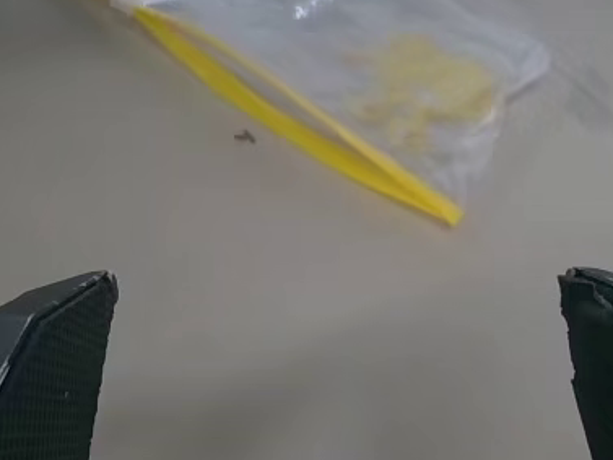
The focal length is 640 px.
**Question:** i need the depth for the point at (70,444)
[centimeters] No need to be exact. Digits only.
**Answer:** 8

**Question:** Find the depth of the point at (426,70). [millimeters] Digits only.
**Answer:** 330

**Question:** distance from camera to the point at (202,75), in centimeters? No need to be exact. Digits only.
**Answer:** 28

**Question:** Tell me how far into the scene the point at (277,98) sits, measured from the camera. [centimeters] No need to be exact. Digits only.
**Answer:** 28

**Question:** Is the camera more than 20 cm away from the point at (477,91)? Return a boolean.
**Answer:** True

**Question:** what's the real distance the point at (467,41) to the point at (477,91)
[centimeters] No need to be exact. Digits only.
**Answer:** 5

